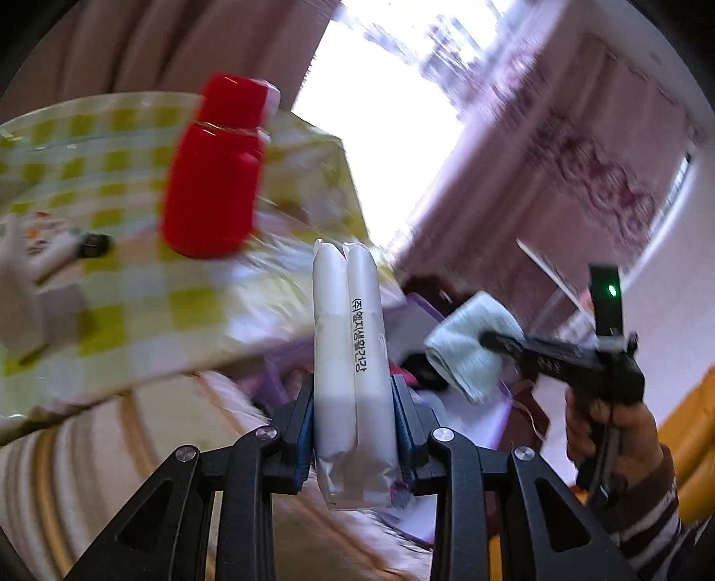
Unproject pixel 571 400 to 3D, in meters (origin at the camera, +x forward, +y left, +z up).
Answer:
(0.178, -0.193, -0.082)

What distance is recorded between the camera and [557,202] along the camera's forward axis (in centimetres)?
124.2

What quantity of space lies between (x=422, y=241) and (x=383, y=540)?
1301 mm

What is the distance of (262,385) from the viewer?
0.252 m

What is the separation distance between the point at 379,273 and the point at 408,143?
916 millimetres

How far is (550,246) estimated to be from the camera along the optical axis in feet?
4.545

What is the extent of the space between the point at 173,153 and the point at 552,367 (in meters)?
0.720

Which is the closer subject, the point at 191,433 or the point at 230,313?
the point at 191,433

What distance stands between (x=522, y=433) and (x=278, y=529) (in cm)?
169.9

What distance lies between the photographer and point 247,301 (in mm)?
307

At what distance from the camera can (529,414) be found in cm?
145.5

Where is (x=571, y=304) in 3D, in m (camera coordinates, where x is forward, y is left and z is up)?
(1.408, -1.437, 0.021)

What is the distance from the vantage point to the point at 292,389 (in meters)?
0.301

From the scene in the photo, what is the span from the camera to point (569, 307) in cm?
142.5

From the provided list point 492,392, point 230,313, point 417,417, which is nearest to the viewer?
point 417,417

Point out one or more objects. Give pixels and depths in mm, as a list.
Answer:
- cloth [469,344]: 267 mm
- white plastic-wrapped pack [348,357]: 109 mm

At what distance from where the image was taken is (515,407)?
144.0cm

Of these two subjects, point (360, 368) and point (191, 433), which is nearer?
point (360, 368)
